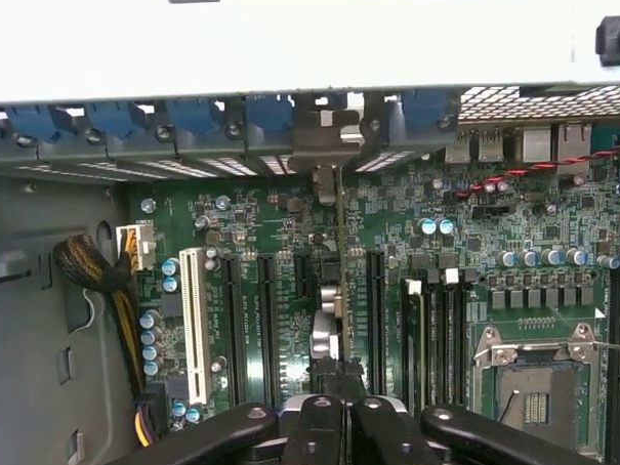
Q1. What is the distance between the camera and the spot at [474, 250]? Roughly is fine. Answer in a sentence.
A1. Its depth is about 230 millimeters.

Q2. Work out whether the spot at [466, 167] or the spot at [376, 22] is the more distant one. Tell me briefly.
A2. Farther: the spot at [466, 167]

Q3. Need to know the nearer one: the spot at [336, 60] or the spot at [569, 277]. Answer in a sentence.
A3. The spot at [336, 60] sits closer.

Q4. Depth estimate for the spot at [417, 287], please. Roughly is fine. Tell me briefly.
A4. 213 millimeters.

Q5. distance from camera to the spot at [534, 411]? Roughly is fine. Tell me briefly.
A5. About 235 millimeters from the camera.

